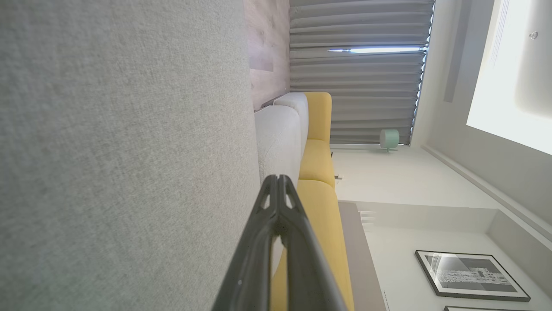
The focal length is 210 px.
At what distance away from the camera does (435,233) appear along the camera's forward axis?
190.0 cm

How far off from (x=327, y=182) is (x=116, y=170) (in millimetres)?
1753

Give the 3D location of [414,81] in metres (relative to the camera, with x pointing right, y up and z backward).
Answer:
(2.104, 1.257, -3.135)

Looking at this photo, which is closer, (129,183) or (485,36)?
(129,183)

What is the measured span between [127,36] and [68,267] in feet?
0.42

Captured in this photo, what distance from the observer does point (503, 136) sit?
78.43 inches

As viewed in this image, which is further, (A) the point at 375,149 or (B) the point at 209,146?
(A) the point at 375,149

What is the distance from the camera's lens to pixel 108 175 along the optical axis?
0.11 metres

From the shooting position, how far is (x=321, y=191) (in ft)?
5.23

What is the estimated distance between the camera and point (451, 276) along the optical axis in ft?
4.71

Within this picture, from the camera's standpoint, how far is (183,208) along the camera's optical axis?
0.18m

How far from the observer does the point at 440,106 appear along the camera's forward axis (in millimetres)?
3062

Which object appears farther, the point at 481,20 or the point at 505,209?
the point at 481,20

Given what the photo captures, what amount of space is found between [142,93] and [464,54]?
376.0cm

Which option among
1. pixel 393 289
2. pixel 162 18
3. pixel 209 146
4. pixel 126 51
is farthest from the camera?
pixel 393 289

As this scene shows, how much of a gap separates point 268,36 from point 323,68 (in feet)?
5.35

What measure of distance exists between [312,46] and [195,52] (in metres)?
3.55

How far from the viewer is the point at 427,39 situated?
9.545ft

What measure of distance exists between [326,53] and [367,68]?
67.0cm

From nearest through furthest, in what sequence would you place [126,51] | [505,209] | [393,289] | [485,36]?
[126,51]
[393,289]
[505,209]
[485,36]

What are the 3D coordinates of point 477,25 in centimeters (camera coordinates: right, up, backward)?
(239.7, 165.8, -234.0)

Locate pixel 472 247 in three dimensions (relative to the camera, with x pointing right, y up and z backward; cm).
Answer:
(168.2, -71.2, -171.3)

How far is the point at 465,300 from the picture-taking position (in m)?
1.29
